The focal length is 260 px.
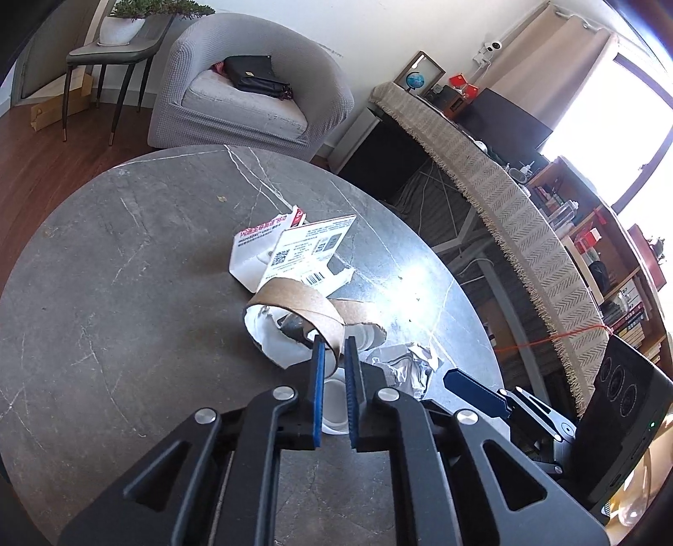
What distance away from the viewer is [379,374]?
95 mm

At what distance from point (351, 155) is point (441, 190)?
22.80 inches

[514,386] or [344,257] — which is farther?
[514,386]

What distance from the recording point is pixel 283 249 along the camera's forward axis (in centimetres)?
13.8

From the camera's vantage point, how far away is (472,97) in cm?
119.9

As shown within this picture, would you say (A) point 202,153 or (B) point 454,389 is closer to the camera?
(B) point 454,389

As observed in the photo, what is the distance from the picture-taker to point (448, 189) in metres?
1.373

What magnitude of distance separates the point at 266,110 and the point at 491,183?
0.832 m

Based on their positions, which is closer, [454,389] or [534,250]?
[454,389]

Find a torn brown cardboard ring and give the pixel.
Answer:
(295, 307)

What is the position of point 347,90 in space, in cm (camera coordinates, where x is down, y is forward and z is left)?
(-71.4, 79.6, -5.1)

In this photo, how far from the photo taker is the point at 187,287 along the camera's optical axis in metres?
0.132

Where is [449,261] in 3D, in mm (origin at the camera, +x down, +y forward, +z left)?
(-83, 1166, -560)

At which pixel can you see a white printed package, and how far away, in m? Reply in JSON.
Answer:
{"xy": [295, 252], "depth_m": 0.151}

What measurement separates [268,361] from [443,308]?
0.219 metres

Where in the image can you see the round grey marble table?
[105,273]

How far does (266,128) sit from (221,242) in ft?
2.708

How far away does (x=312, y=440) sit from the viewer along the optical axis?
0.064 metres

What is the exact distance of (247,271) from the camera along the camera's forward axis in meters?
0.157

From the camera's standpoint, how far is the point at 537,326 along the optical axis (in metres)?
0.777
